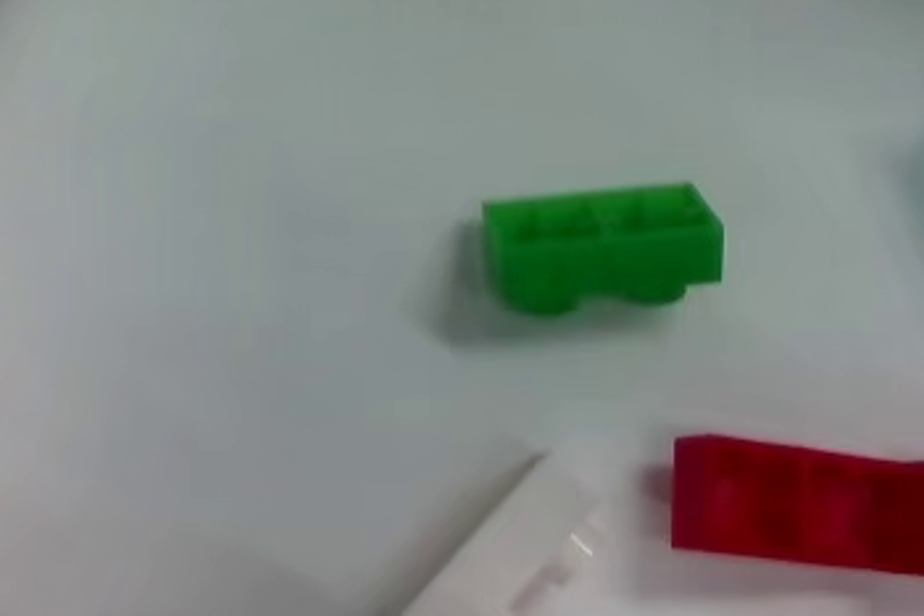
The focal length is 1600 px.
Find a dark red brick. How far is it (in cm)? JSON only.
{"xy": [854, 509], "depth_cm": 22.2}
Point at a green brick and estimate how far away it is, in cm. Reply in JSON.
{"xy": [601, 248], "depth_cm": 22.4}
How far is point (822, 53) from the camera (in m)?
0.249
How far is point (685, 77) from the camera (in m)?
0.248
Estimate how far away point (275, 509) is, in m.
0.227
